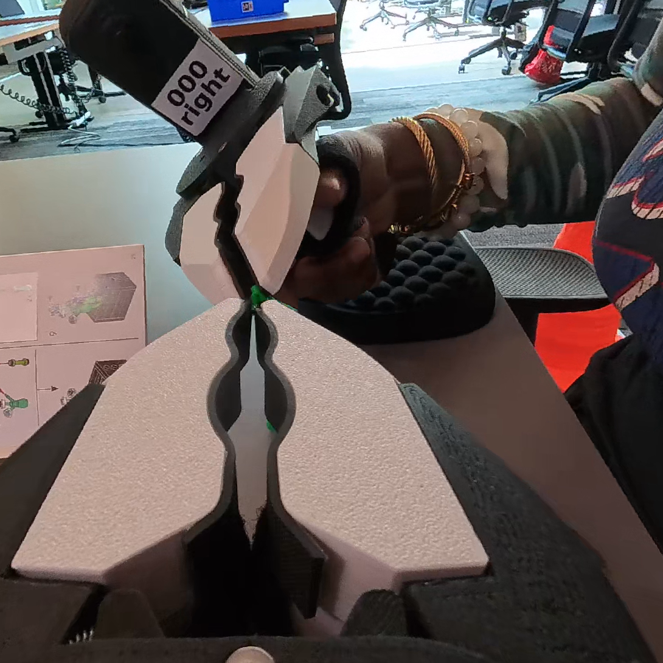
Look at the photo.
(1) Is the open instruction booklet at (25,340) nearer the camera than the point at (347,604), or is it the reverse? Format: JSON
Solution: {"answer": "point at (347,604)"}
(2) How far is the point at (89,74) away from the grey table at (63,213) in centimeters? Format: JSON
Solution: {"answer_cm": 502.0}
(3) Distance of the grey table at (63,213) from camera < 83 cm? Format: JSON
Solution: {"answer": true}
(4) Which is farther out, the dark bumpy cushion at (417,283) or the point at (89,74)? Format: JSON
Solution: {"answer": "point at (89,74)"}
